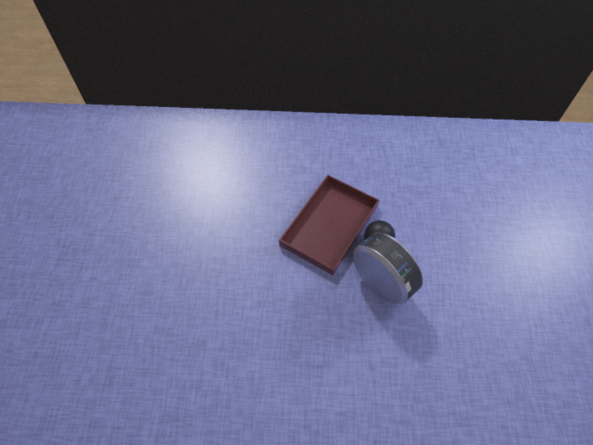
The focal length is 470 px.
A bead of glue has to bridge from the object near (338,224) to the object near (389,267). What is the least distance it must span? 1.8cm
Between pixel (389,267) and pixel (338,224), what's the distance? 13.8cm
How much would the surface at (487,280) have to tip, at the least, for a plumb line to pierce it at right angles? 0 degrees
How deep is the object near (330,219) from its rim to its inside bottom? 1.4cm
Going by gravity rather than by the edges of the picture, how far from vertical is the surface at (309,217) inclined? 89 degrees
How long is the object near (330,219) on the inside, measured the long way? 12.1cm
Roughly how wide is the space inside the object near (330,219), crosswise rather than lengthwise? 7.8cm
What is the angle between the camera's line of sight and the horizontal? 58 degrees
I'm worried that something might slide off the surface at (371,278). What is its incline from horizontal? 90 degrees
